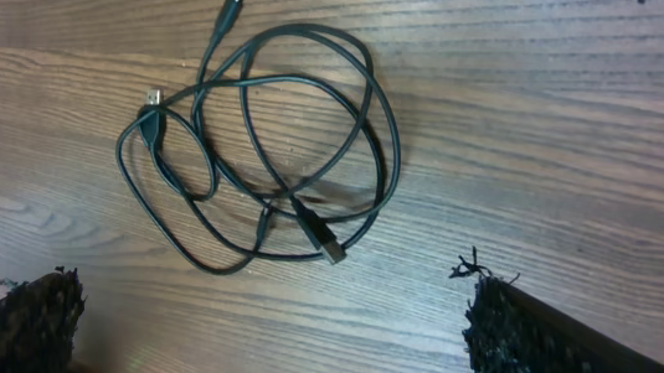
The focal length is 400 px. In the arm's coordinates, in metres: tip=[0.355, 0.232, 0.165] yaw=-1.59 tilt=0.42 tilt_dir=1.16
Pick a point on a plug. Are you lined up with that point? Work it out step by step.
Plug: at (314, 227)
Where the gripper would land: (389, 137)
Error right in the picture ≈ -0.038 m
Error up in the picture ≈ -0.056 m
Picture right, in the arm's axes = (cos(yaw), sin(yaw)) = (cos(-1.59), sin(-1.59)) = (-0.019, -1.000)
Picture up, in the arm's axes = (-sin(yaw), cos(yaw)) = (1.000, -0.019)
Move = error right * picture right + error up * picture up = -0.038 * (-0.019, -1.000) + (-0.056) * (1.000, -0.019) = (-0.055, 0.039) m
Target = tip + move = (0.355, 0.232) + (-0.055, 0.039) = (0.300, 0.271) m
Length of the move = sqrt((-0.055)^2 + 0.039^2) = 0.067 m
Lined up (within 0.02 m)? 0.067 >= 0.02, so no
